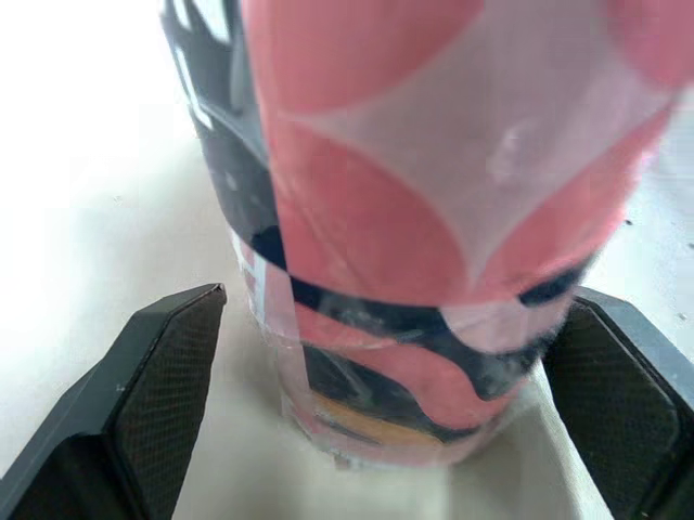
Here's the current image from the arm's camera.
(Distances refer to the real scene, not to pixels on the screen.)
The segment joining the point at column 241, row 491 and the point at column 185, row 334 has a length of 3 centimetres.
The segment joining the point at column 352, row 301 and the point at column 613, row 464 has a length of 5 centimetres.
The segment joining the point at column 586, row 345 and the point at column 453, row 358 has a length of 3 centimetres.
Of the point at column 241, row 491 and the point at column 352, row 301, the lower depth value goes to the point at column 352, row 301.
In camera coordinates, the point at column 185, row 334 has a depth of 8 centimetres.
The z-distance from the camera to the point at column 453, row 358 is 6 centimetres.
